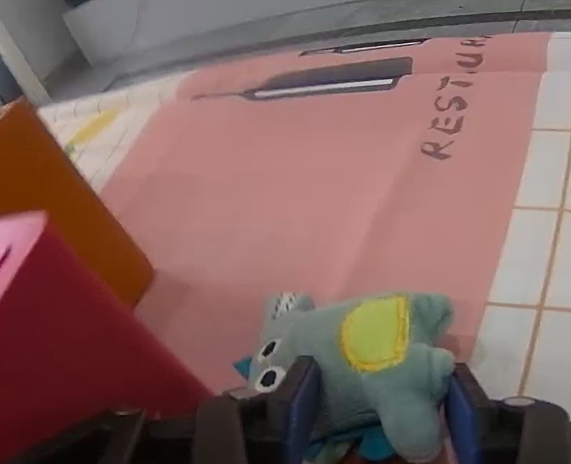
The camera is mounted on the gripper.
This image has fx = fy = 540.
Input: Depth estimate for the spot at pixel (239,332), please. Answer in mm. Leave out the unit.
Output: 226
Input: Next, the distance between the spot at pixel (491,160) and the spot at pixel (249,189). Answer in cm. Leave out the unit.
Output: 12.7
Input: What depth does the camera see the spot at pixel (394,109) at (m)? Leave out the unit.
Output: 0.283
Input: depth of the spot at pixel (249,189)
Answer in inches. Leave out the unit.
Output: 11.5
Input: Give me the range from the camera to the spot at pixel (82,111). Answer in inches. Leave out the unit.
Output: 20.9
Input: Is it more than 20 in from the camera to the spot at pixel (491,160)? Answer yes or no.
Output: No
